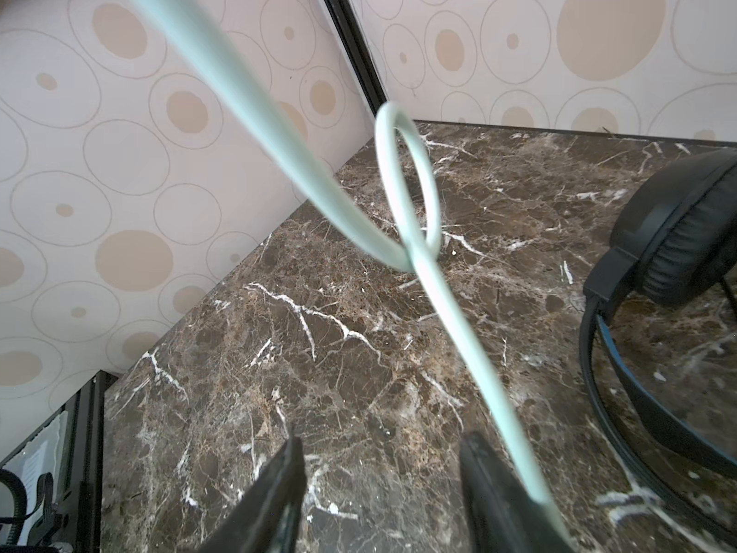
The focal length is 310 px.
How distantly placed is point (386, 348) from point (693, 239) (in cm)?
24.9

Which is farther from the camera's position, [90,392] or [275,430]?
[90,392]

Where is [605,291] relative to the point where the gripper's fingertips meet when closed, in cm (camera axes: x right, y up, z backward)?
(15.6, 4.0, -10.6)

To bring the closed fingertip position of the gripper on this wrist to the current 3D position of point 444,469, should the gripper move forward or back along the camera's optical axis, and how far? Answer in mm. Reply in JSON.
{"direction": "forward", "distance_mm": 144}

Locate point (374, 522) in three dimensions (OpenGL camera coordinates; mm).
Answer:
(5, -177, -241)

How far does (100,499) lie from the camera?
39.7 centimetres

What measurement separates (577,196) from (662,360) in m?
0.182

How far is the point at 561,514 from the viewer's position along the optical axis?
19.3cm

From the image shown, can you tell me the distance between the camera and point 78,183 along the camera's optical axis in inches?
18.86

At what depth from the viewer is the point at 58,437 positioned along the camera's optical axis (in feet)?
1.647

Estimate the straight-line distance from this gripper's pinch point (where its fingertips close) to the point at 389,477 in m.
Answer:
0.190

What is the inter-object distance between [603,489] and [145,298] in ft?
2.236

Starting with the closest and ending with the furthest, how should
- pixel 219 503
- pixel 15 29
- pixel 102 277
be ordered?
1. pixel 219 503
2. pixel 15 29
3. pixel 102 277

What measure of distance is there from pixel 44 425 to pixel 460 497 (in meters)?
0.696

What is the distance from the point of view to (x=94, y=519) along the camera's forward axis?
378 mm

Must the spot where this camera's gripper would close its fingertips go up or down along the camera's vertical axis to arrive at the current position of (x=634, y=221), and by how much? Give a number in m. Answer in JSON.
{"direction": "up", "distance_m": 0.084}

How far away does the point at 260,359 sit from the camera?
40.7cm

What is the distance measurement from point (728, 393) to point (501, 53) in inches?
17.46

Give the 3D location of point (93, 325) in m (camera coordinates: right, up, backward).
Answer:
(-0.465, -0.078, -0.553)

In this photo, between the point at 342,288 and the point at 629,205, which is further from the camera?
the point at 342,288

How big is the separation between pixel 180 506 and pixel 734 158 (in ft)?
1.738

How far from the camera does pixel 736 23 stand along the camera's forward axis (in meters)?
0.256

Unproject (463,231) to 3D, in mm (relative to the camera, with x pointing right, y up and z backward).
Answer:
(118, 52, -376)

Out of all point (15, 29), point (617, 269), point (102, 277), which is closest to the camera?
point (617, 269)

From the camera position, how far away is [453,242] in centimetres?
37.2

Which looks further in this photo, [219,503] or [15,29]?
[15,29]

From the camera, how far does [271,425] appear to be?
0.339 meters
